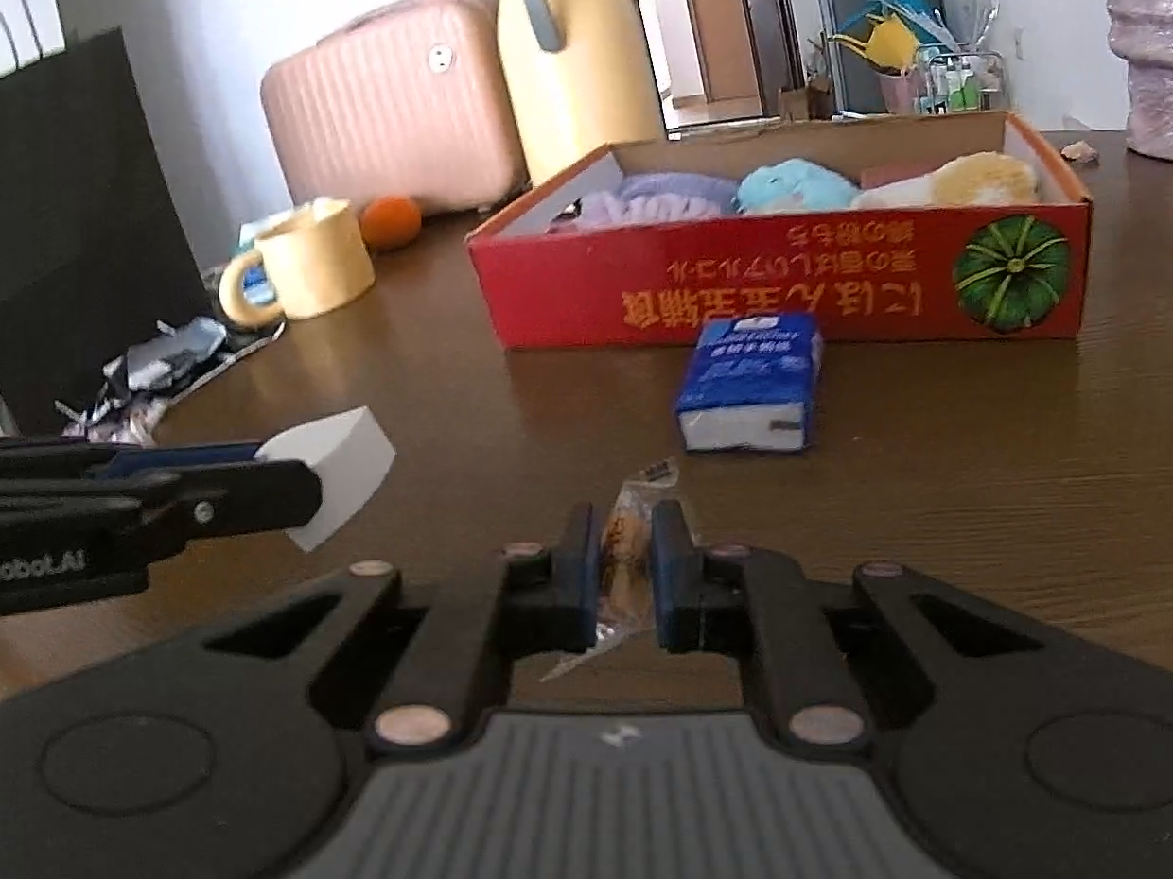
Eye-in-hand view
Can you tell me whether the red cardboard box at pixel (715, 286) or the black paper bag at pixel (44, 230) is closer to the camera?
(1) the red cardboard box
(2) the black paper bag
(1) the red cardboard box
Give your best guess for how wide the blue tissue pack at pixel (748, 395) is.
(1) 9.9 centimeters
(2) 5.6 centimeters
(2) 5.6 centimeters
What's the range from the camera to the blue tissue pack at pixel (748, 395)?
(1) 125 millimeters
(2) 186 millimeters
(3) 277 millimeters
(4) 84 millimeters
(3) 277 millimeters
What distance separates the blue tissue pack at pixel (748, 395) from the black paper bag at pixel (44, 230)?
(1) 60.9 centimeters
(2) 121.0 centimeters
(1) 60.9 centimeters
